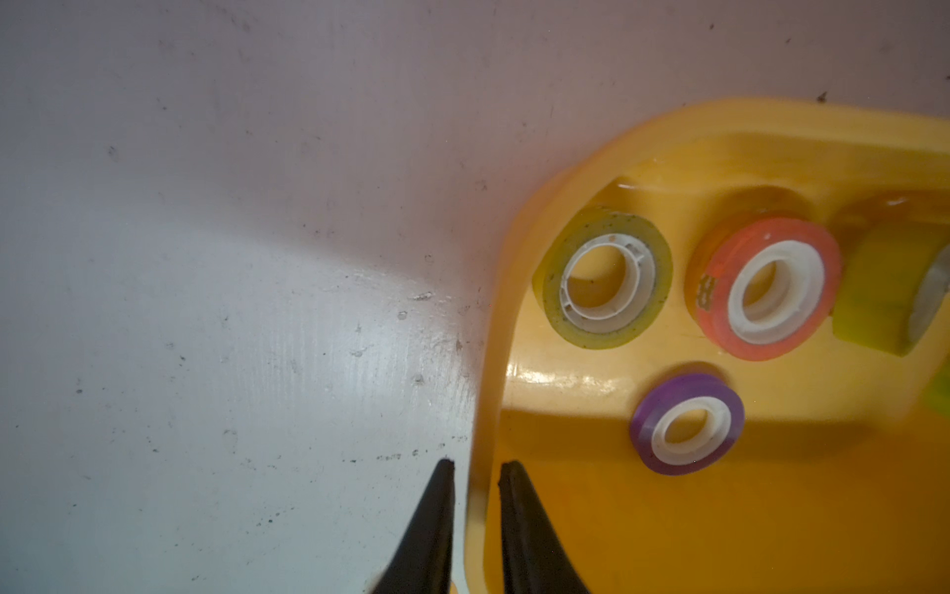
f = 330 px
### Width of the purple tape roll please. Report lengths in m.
0.053 metres

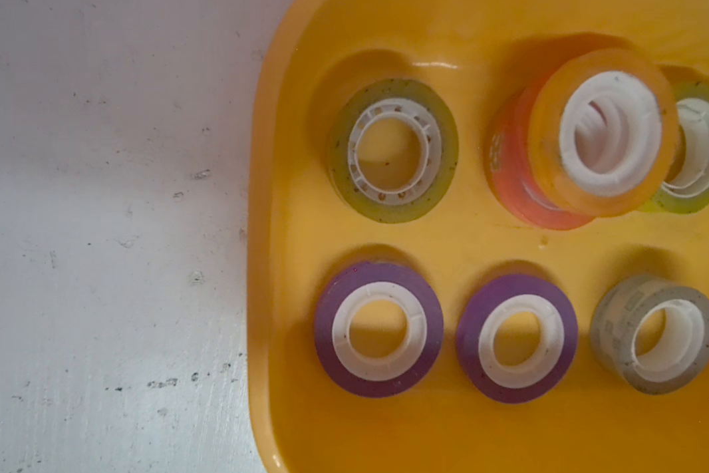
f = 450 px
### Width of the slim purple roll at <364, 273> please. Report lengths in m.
0.055 metres

